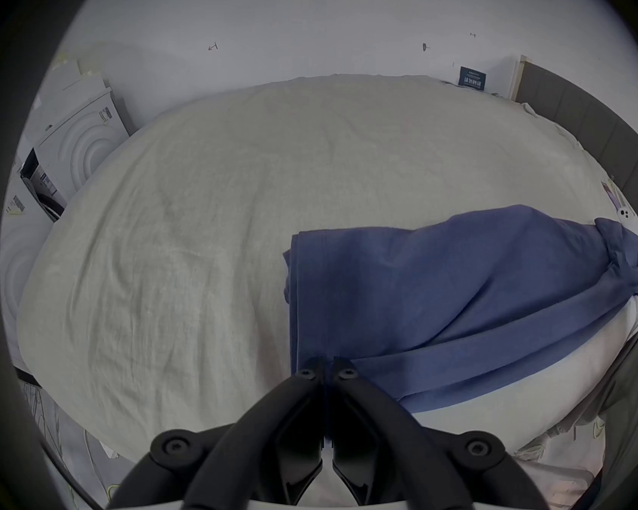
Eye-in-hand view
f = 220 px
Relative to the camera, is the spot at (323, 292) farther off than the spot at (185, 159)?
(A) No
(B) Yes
(A)
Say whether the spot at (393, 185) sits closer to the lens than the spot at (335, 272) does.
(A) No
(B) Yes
(A)
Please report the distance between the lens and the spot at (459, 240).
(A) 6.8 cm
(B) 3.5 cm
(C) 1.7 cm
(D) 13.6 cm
(D)
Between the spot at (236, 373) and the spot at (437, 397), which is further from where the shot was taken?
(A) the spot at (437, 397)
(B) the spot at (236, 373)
(B)
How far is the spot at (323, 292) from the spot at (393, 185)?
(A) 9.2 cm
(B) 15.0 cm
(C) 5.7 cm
(B)
